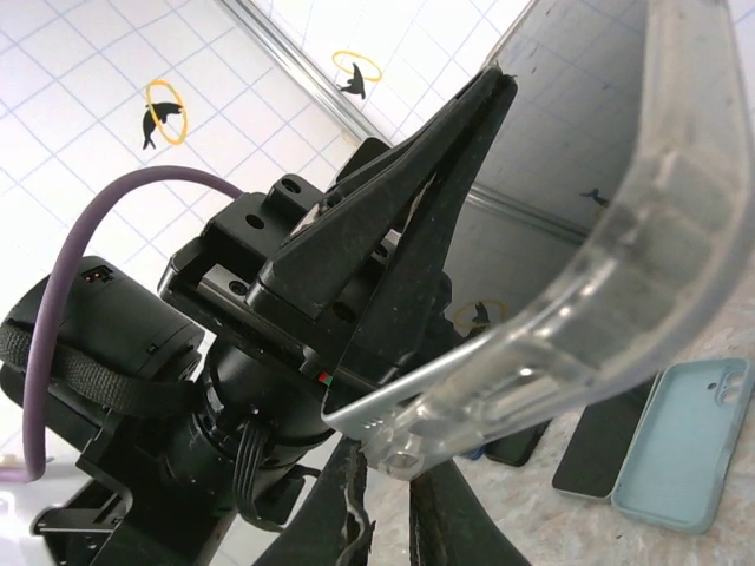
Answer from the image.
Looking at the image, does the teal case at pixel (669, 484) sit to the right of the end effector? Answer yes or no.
Yes.
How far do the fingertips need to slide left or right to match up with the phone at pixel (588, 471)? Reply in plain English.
Approximately 17.7cm right.
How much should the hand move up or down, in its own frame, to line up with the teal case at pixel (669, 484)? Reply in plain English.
Move the gripper 21.2cm down.
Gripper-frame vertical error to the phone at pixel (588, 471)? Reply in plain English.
You'd move 25.3cm down.
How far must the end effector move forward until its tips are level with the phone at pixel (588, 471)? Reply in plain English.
About 22.3cm.
